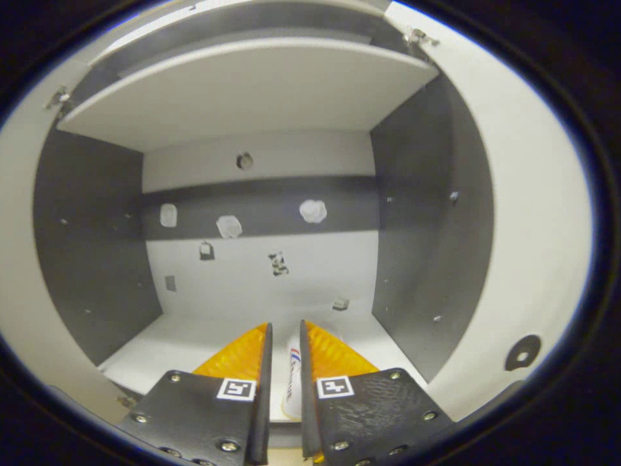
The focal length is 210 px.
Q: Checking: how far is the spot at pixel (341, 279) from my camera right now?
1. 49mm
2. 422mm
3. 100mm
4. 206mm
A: 2
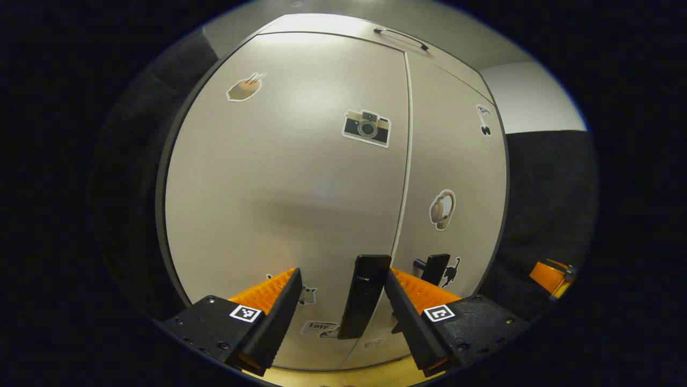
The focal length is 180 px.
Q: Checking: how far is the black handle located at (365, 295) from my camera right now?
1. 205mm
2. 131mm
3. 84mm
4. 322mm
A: 2
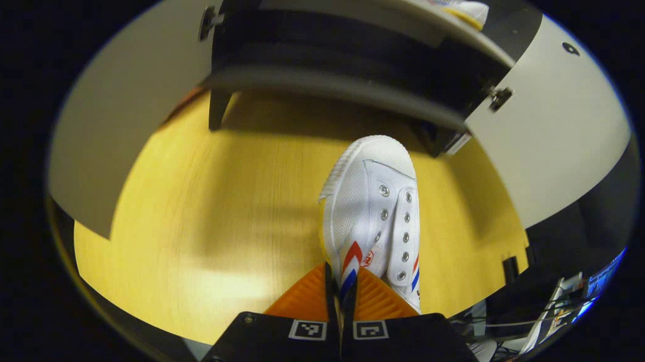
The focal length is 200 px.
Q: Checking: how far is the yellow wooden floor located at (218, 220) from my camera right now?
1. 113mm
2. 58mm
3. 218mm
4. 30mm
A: 3
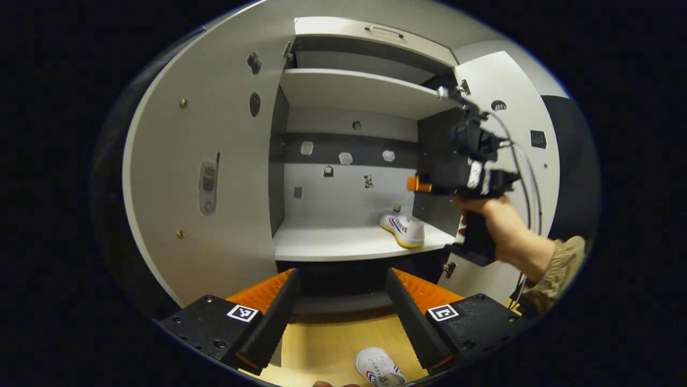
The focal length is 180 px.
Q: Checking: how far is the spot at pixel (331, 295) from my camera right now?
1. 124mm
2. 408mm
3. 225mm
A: 2
